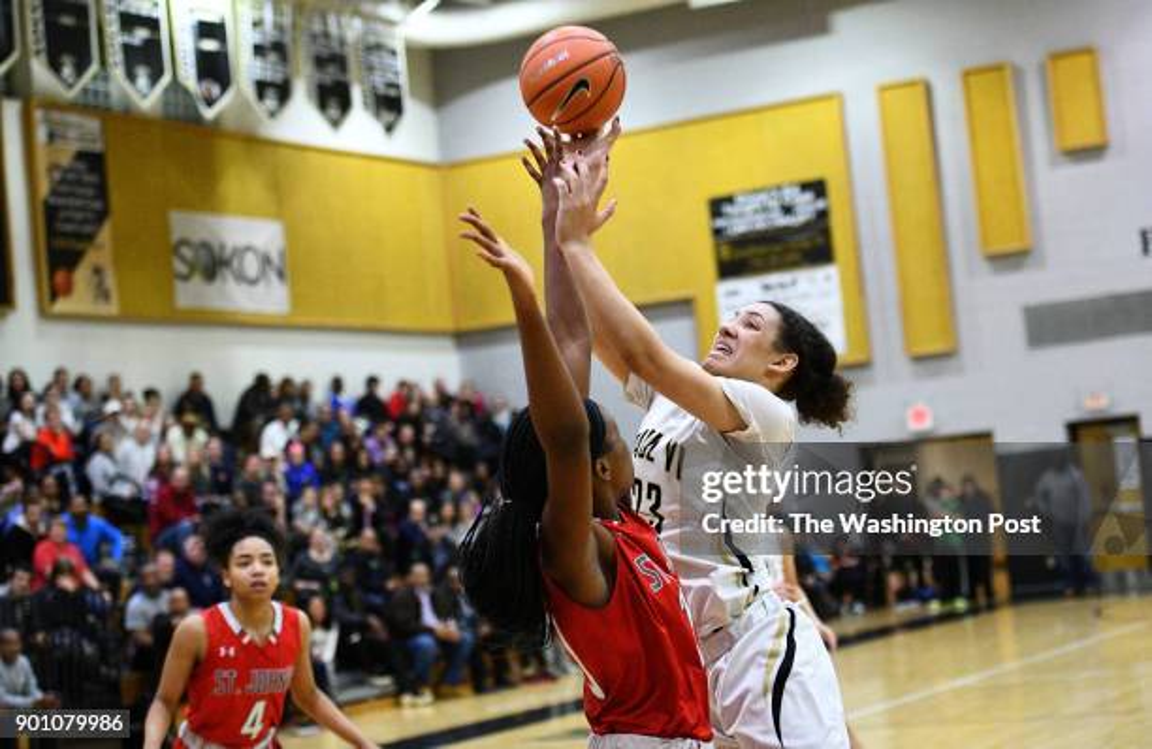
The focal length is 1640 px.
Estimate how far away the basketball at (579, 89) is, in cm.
453.1
